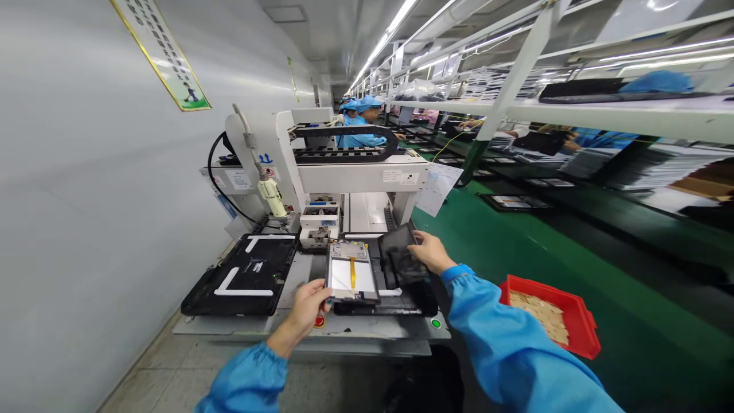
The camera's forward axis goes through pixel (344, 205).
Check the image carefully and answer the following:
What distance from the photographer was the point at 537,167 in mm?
1223

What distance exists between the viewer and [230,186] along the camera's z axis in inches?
22.63

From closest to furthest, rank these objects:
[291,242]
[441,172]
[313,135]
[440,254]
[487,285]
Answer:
[487,285] < [440,254] < [313,135] < [441,172] < [291,242]

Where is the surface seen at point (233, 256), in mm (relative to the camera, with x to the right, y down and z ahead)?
(-343, 210, 561)

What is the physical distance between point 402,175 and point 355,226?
350 mm

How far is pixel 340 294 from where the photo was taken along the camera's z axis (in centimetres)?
37.6

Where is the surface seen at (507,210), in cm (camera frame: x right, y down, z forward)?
(68.1, 2.8, 75.8)

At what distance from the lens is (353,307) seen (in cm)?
40.1

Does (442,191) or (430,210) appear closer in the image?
(442,191)

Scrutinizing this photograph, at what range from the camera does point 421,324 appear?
0.427m

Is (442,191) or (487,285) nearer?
(487,285)

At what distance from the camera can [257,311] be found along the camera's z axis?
40.3 cm

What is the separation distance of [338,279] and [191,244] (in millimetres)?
1348

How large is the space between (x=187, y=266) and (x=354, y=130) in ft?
5.187

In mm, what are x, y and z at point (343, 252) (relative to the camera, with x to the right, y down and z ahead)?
(-4, 166, 483)

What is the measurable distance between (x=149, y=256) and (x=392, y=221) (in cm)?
169.2

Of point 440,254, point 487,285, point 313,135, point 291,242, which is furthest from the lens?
point 291,242

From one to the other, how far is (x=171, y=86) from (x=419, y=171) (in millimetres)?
1488

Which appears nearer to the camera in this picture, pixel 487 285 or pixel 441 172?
pixel 487 285

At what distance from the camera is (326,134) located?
473 millimetres

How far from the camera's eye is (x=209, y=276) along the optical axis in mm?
497

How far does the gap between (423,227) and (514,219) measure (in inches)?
14.21

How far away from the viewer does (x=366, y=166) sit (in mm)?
510
